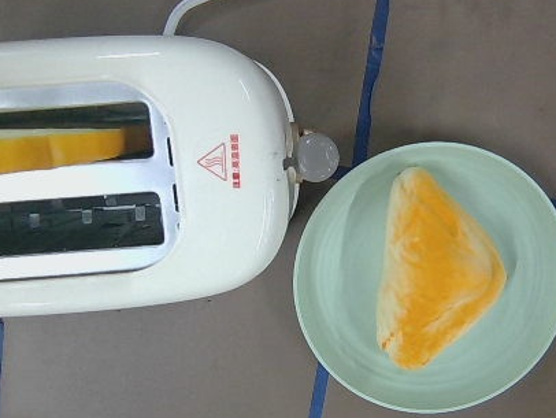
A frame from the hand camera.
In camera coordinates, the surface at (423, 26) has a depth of 450 mm.
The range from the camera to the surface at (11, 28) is 463 mm.
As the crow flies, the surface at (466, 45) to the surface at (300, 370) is 271 mm.
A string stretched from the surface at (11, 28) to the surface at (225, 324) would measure 257 mm.
